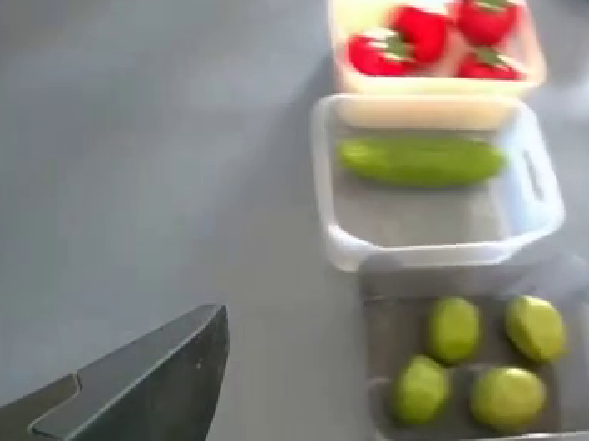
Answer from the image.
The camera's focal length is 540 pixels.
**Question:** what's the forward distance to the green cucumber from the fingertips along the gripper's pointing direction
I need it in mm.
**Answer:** 402

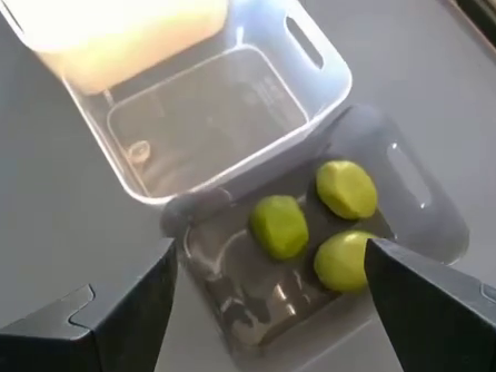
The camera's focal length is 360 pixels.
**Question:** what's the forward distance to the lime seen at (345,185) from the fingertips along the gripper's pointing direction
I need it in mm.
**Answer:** 197

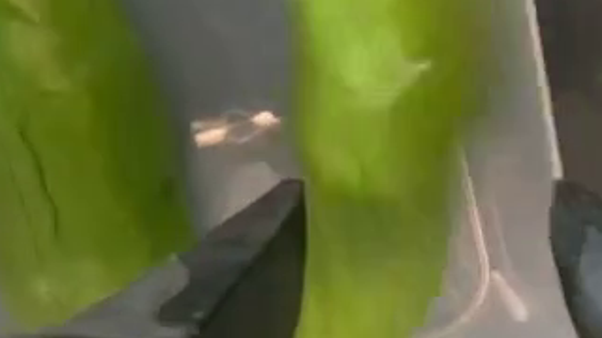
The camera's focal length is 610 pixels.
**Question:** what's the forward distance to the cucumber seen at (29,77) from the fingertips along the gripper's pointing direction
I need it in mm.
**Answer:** 11

